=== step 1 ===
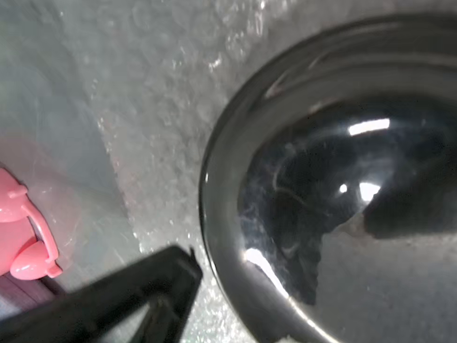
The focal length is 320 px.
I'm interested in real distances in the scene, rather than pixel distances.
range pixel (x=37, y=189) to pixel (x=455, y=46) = 10 inches.
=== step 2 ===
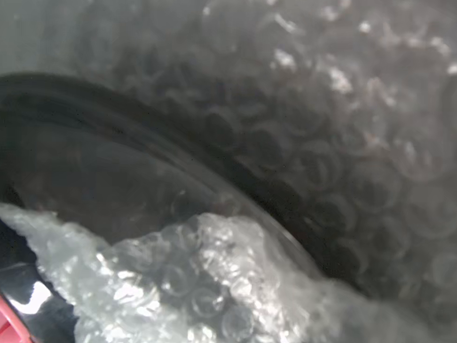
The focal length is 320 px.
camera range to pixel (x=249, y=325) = 3 inches.
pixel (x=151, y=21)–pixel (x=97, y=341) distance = 4 inches.
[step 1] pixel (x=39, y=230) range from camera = 10 inches.
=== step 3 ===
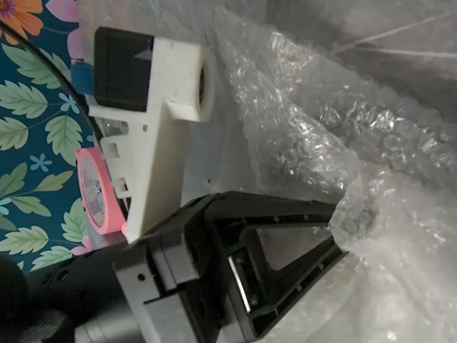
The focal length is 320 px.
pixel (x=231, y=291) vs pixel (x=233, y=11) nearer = Pixel (x=231, y=291).
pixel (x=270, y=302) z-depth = 6 inches.
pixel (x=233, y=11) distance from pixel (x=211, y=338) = 8 inches.
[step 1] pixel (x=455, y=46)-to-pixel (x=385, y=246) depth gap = 1 inch.
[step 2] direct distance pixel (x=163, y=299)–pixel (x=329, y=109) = 3 inches.
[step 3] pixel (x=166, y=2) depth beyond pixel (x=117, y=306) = 6 inches.
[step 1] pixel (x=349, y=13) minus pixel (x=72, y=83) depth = -3 inches.
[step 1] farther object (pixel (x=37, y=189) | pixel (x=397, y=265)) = Pixel (x=37, y=189).
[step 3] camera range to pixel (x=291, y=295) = 6 inches.
